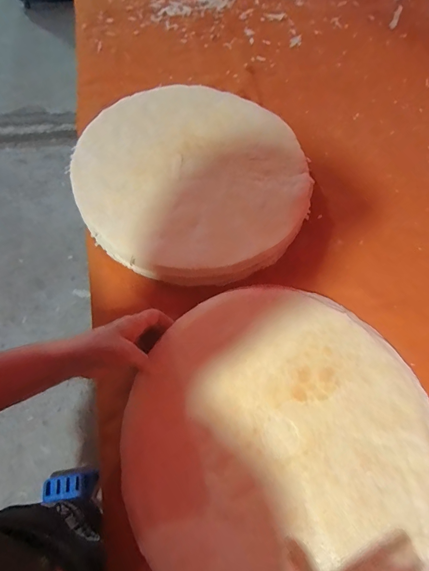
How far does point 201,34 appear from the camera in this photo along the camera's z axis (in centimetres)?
74.0

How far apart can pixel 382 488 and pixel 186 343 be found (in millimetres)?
289

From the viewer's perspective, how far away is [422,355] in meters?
0.485

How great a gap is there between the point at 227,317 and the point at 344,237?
259 mm

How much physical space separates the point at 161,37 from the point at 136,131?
340 mm

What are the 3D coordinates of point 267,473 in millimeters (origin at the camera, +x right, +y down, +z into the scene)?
(63, 222, 385)

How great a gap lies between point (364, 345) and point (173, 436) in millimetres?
286

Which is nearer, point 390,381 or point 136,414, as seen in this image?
point 136,414

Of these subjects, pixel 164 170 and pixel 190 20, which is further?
pixel 190 20

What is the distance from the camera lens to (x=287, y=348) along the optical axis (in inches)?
17.48

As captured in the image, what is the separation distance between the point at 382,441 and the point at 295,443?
0.359ft

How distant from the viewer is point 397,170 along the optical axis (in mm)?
621

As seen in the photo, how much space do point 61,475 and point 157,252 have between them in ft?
3.286

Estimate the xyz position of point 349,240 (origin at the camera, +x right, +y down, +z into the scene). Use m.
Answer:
(0.226, -0.075, 0.543)

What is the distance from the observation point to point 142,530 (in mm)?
348

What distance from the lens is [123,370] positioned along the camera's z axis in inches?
16.62

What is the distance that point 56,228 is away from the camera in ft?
4.906

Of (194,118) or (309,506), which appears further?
(194,118)

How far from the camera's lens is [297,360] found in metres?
0.440

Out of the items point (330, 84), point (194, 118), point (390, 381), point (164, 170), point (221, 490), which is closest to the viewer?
point (221, 490)

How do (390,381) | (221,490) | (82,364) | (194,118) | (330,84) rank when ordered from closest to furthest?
(82,364), (221,490), (390,381), (194,118), (330,84)

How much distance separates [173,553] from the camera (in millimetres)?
345

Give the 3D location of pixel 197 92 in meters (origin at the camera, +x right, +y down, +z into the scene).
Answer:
(-0.032, -0.362, 0.608)
